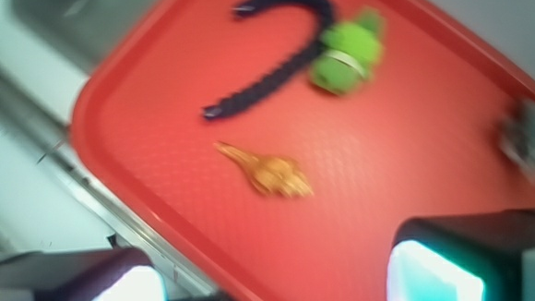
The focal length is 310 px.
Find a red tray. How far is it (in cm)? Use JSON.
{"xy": [129, 65], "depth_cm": 26.4}
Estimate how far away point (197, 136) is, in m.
0.256
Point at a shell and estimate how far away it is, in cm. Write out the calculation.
Location: (267, 174)
Opposite edges: (259, 192), (267, 156)
Size in pixels = √((267 − 259)² + (192 − 156)²) = 37 px
Actual size ≈ 2.8 cm
Depth = focal length × actual size / size in pixels = 310 × 2.8 / 37 = 23.5 cm
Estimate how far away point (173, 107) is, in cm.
26.1
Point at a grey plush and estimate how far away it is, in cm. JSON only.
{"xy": [533, 138], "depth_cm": 22.4}
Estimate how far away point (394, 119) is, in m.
0.261
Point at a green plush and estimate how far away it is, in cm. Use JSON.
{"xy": [349, 58], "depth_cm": 23.7}
